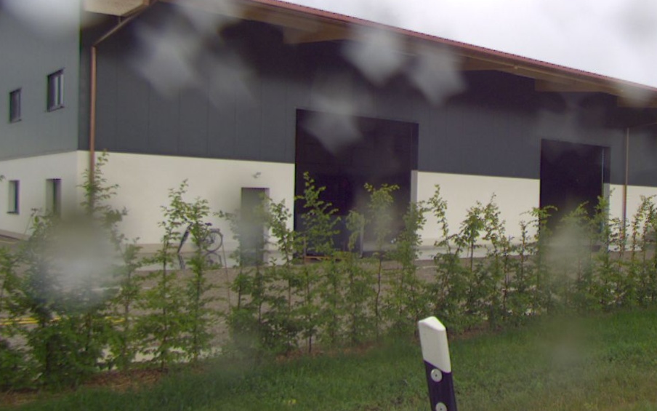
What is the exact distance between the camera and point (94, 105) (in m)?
22.9

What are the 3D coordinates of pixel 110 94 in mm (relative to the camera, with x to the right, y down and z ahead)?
(-6600, -3258, 23188)

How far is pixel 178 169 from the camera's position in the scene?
2440cm

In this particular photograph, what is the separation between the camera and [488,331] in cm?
922

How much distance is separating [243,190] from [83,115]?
5874 millimetres

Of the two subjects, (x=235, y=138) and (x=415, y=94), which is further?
(x=415, y=94)

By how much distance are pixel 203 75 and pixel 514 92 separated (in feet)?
50.9

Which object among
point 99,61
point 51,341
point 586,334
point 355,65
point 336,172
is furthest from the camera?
point 336,172

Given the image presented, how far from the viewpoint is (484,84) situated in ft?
106

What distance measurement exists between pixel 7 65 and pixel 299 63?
1230 centimetres

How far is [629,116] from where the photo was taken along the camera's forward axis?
38.7 metres

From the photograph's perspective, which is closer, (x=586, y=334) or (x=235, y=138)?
(x=586, y=334)

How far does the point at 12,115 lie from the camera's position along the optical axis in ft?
100

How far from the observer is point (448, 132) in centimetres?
3108

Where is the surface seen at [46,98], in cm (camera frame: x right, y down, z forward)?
(-939, -347, 2575)

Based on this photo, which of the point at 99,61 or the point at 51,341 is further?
the point at 99,61

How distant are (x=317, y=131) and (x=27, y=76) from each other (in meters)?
27.5

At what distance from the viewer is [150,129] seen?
2389 centimetres

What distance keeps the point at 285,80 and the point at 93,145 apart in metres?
7.10

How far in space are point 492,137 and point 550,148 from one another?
3782 centimetres

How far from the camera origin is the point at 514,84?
109ft

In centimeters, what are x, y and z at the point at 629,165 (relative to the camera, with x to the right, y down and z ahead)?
(1674, -215, 3850)

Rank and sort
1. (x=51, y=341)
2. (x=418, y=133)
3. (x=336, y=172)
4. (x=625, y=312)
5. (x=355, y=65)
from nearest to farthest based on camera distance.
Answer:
(x=51, y=341), (x=625, y=312), (x=355, y=65), (x=418, y=133), (x=336, y=172)
